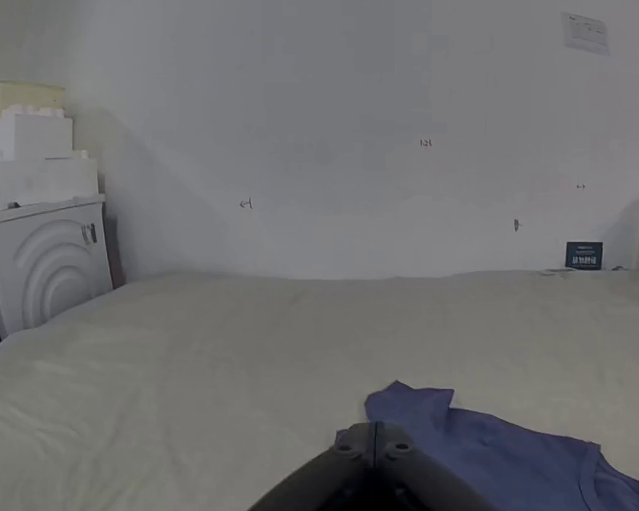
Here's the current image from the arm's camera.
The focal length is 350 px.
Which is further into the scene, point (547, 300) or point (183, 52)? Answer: Point (183, 52)
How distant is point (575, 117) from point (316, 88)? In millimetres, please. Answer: 958 mm
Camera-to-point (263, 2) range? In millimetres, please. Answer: 1090 mm
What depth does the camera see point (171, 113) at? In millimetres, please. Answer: 1233 mm
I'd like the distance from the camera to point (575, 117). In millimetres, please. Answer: 984 mm
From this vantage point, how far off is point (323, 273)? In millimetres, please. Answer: 1255 mm
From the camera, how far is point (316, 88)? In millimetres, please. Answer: 1133 mm
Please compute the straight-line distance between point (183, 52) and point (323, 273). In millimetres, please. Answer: 1032 mm
